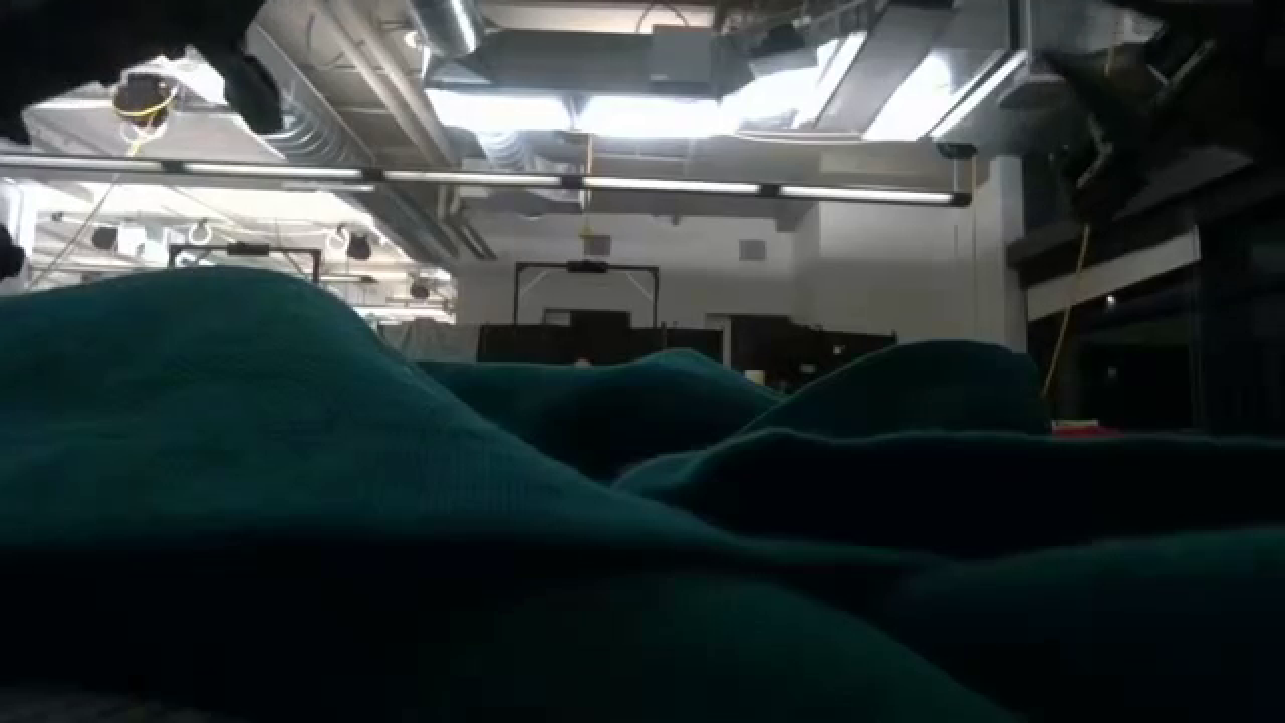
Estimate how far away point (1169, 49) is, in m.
0.420
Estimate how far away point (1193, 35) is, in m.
0.406
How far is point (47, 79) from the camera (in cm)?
38.4
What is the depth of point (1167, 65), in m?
0.420
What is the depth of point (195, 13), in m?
0.392
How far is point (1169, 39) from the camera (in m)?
0.421
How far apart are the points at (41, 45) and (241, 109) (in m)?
0.098
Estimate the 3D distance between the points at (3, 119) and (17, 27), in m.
0.055
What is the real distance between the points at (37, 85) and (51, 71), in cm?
1.5
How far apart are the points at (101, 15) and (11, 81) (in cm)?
7.1
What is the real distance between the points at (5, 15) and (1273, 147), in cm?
71.0
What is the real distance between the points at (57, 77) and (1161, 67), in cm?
68.2
